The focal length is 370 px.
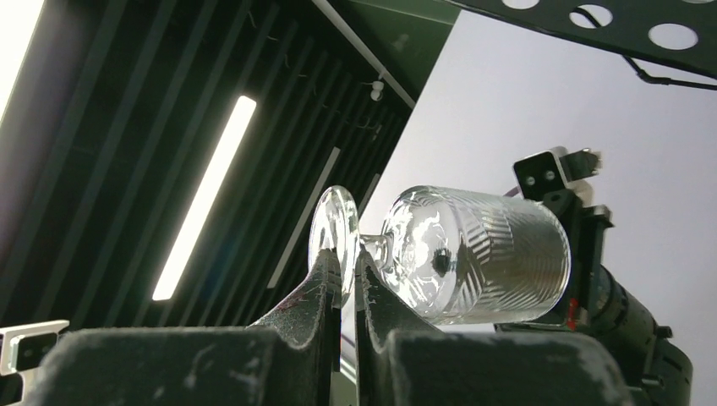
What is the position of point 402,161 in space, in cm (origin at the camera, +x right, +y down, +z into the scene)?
(11.0, -11.1, 91.7)

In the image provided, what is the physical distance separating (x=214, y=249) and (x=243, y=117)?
0.808 meters

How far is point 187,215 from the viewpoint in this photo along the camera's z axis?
187.4cm

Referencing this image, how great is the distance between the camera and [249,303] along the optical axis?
2.607m

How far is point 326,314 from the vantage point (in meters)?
0.086

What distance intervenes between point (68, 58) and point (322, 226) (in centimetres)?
155.2

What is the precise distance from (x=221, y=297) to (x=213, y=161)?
0.972 metres

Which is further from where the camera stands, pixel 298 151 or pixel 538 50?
pixel 298 151

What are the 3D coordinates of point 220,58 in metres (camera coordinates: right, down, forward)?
(-0.629, -0.666, 1.650)

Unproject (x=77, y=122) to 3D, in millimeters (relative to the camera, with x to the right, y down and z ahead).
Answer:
(-1040, -308, 1334)

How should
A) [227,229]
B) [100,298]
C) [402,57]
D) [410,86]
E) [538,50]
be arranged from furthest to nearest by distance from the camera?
[410,86], [402,57], [227,229], [100,298], [538,50]

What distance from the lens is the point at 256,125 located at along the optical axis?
2.022 m

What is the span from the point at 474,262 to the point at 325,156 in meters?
2.486

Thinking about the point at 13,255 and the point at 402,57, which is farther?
the point at 402,57

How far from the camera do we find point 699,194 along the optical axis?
0.638 metres

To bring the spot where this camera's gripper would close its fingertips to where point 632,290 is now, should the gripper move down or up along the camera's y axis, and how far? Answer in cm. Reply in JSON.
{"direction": "down", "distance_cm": 13.6}

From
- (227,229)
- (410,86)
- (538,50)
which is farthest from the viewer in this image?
(410,86)

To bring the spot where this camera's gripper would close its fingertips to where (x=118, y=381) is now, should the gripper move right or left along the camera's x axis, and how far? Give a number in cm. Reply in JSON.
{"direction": "left", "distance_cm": 1.6}

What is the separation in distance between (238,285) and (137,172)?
110.9 cm

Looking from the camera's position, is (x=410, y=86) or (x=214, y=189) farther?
(x=410, y=86)

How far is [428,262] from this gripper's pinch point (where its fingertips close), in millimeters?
34

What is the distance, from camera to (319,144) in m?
2.488

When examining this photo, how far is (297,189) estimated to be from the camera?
2507mm

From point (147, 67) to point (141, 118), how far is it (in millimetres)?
210

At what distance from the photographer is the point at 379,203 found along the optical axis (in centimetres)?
93.3

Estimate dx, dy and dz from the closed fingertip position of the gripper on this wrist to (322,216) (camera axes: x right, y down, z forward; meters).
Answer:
(-0.011, -0.016, 0.007)

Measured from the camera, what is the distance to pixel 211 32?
5.201 feet
